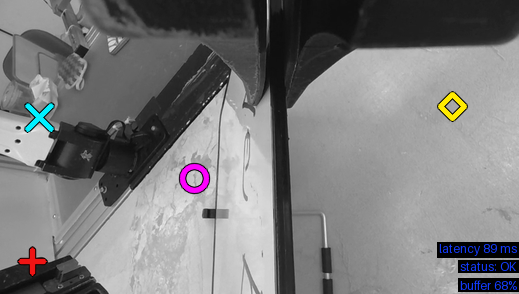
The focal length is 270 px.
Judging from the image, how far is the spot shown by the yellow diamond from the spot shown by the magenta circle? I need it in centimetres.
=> About 35.8 cm apart.
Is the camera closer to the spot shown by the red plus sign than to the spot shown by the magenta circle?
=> yes
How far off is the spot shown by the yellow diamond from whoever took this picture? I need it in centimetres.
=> Roughly 27.9 cm.
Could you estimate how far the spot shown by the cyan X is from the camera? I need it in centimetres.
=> Close to 76.8 cm.
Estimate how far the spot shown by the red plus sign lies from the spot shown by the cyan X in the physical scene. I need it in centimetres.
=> I get 83.5 cm.
